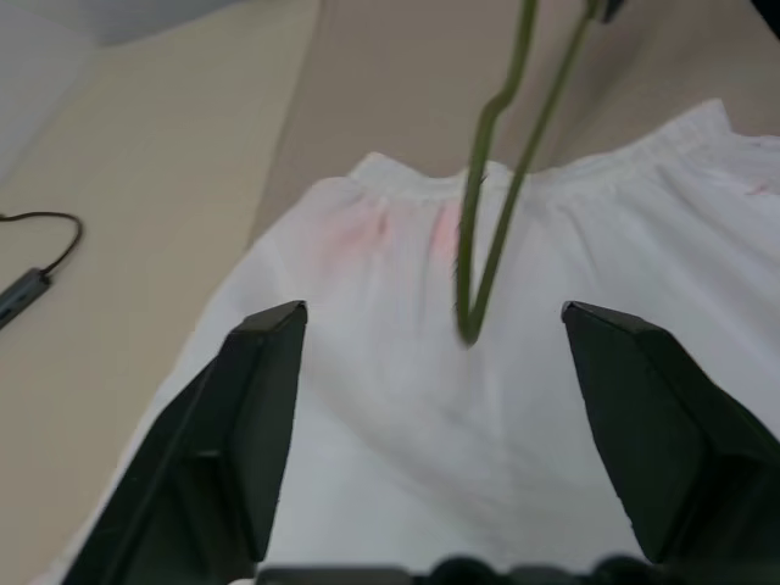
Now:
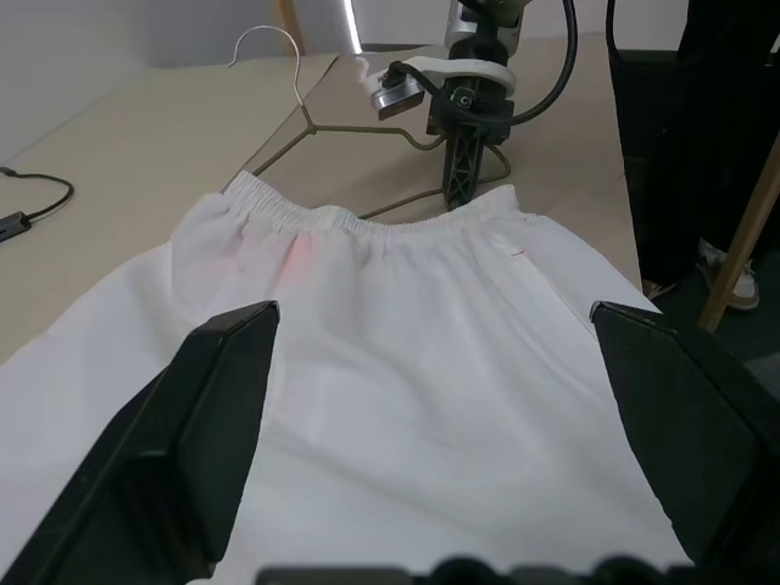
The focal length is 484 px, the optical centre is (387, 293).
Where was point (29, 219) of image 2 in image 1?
[46, 274]
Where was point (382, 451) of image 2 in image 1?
hidden
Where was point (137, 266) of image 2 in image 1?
[220, 308]
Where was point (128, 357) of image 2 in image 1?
hidden
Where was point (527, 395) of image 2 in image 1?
out of view
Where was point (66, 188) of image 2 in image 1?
[74, 225]
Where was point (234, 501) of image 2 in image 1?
on the gripper
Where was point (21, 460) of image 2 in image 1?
out of view
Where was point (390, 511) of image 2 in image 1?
out of view
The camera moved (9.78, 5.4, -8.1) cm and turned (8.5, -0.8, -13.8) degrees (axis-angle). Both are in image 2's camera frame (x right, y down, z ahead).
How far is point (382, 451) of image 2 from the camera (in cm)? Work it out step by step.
Same point in image 1: hidden, so can't triangulate
Depth by eye ≈ 24.9 cm
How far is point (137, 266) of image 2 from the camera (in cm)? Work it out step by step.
Same point in image 1: (220, 308)
Lens distortion: small
Without the rotation = (220, 308) rotated by (-8.5, 0.8, 13.8) degrees = (219, 340)
Parallax in x = 219 - 137 = 82 px
Pixels from centre = 219 - 387 = -168 px
Depth = (focal length × move right - pixels from centre × move ahead) / parallax = (484 × 9.78 - (-168) × (-8.1)) / 82 = (4733.52 - 1360.8) / 82 = 3372.72 / 82 = 41.1 cm
